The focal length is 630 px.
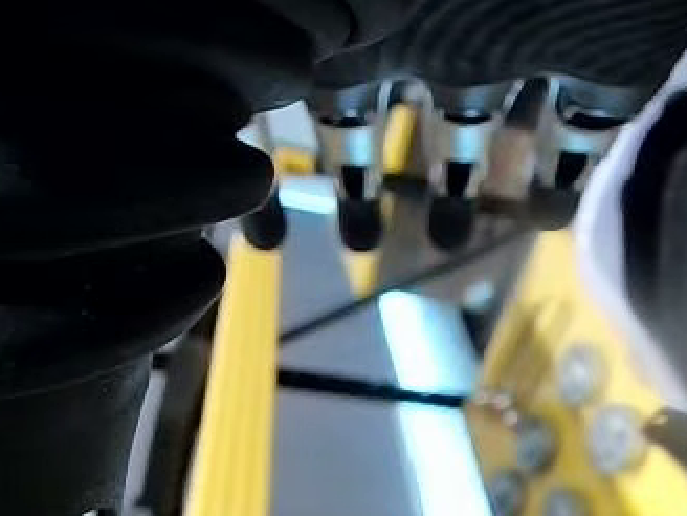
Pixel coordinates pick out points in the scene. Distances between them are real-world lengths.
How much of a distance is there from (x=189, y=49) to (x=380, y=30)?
0.85 inches

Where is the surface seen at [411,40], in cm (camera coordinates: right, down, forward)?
(0.9, -2.6, 8.1)

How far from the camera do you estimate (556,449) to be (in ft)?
2.590

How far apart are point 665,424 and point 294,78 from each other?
0.847ft

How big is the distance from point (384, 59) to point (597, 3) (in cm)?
2.6

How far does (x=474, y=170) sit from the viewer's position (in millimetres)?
146

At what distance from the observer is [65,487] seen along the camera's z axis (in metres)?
0.066

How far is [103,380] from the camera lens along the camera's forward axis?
0.209ft

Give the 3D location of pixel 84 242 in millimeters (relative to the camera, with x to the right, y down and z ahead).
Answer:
(-21, -1, 54)

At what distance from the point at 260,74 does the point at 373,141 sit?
0.077 metres

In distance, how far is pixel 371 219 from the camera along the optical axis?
159 mm

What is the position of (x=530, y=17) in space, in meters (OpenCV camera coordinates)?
(0.022, -0.028, 0.077)

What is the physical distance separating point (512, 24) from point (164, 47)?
4.5 cm

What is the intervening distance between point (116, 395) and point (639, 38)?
7.5cm

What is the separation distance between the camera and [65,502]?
67mm

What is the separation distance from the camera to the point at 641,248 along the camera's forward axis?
29.2 centimetres

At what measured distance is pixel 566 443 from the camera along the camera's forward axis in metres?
0.772

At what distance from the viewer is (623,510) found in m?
0.654
